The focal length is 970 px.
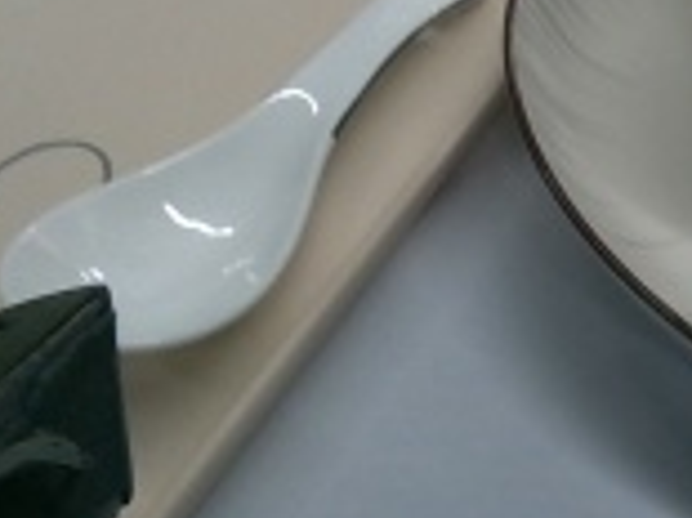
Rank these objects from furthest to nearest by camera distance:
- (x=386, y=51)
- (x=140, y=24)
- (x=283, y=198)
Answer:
(x=140, y=24) > (x=386, y=51) > (x=283, y=198)

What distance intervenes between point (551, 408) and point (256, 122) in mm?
83

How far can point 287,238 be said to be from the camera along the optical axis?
0.184 m

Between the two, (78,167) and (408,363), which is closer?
(408,363)

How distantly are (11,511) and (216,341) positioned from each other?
0.365ft

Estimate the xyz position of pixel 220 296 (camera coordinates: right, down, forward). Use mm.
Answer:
(-21, 7, 177)

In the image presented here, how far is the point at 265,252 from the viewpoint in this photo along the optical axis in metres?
0.184

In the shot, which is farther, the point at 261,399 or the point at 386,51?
the point at 386,51

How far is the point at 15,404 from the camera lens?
0.248ft

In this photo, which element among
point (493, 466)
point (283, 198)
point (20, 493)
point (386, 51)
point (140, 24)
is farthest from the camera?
point (140, 24)

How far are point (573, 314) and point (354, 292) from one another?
42 millimetres

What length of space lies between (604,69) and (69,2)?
0.133 m

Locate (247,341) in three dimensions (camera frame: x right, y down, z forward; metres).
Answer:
(-0.017, 0.015, 0.185)

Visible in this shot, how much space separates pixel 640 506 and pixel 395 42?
11.3 centimetres

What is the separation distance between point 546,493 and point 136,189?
9.6 centimetres

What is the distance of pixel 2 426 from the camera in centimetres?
7.4

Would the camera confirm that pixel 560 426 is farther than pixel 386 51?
No

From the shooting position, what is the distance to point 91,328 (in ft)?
0.280

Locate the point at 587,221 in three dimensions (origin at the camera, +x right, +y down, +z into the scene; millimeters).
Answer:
(40, -6, 155)

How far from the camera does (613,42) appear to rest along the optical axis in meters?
0.207

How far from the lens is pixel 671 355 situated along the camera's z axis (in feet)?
0.570

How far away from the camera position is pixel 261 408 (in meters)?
0.173

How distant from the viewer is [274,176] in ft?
0.640
